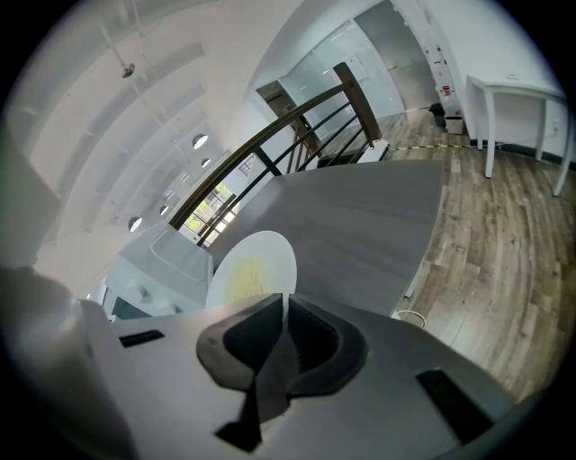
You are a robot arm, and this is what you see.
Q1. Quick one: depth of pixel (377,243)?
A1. I'd say 174 millimeters.

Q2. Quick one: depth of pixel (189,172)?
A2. I'd say 5472 millimeters.

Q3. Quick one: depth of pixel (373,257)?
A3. I'd say 166 millimeters.

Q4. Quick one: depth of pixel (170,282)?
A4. I'd say 228 millimeters.

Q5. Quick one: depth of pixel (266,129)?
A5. I'd say 847 millimeters.

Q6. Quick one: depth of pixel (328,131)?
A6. I'd say 3770 millimeters.

